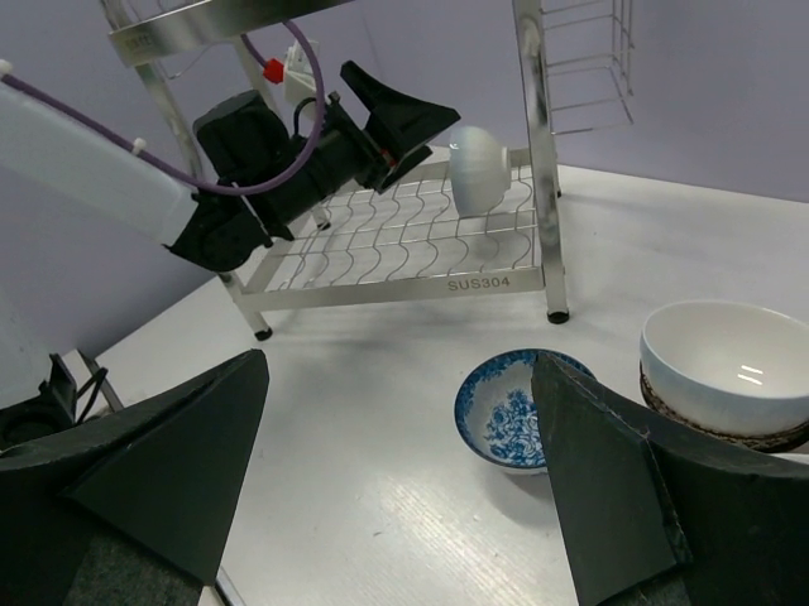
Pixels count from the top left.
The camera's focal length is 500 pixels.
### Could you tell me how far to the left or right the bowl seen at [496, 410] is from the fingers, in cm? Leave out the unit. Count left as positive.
-7.8

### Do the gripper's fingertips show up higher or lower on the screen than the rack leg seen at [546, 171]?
lower

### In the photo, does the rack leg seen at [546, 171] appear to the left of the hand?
no

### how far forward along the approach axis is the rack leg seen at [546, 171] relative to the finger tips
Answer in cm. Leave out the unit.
29.5

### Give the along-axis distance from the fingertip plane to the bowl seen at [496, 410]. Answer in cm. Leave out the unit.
13.1

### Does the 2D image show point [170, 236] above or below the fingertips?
above

